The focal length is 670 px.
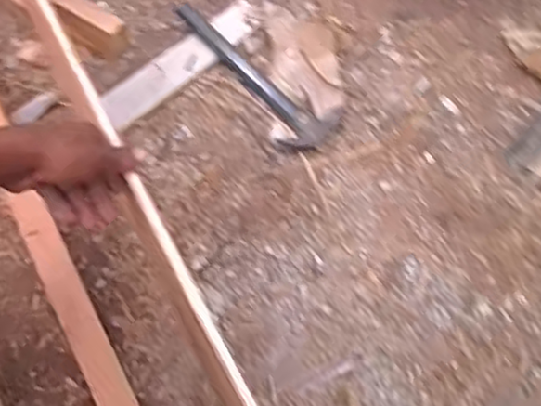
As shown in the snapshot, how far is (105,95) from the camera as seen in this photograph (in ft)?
3.061

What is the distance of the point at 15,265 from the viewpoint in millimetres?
811

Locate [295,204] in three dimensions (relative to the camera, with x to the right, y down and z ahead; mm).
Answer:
(31, 1, 875)

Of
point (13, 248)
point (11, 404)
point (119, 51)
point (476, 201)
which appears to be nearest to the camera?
point (11, 404)

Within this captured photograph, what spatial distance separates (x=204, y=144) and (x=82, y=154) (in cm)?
37.1

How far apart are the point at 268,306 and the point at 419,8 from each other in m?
0.577

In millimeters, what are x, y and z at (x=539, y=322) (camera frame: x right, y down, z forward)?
(314, 137, 830)

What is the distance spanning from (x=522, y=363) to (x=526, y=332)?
0.134 feet

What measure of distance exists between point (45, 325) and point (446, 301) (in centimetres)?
47.5

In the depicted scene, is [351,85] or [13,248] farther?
[351,85]

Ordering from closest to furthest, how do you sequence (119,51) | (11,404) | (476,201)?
(11,404)
(476,201)
(119,51)

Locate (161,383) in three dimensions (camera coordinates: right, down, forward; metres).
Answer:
(-0.123, 0.198, 0.761)

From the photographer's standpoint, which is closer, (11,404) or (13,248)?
(11,404)

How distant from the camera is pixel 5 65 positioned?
0.960 m

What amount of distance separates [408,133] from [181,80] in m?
0.334

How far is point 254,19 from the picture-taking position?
3.338 feet

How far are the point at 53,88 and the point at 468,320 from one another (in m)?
0.640

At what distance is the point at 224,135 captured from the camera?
0.929m

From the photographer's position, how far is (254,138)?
3.038ft

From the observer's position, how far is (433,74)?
1017mm

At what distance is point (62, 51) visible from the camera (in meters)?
0.692

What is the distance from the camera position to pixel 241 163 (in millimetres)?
906
